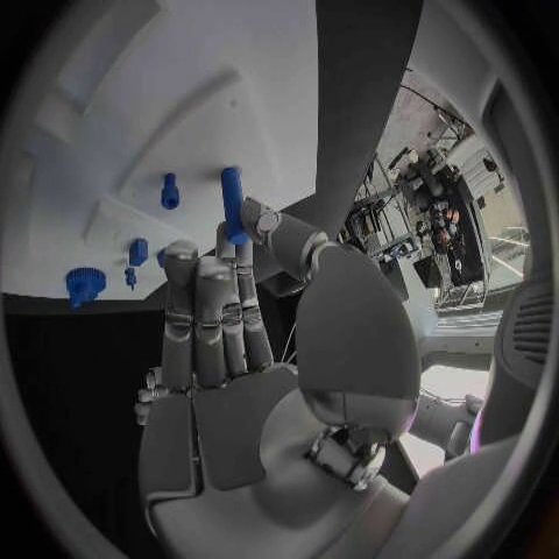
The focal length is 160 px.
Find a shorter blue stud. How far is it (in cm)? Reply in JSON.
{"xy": [171, 190], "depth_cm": 8.8}
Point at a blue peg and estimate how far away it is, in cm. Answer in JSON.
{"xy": [232, 202], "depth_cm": 10.9}
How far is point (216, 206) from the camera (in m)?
0.153
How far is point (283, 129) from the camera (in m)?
0.104
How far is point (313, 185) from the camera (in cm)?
19.6
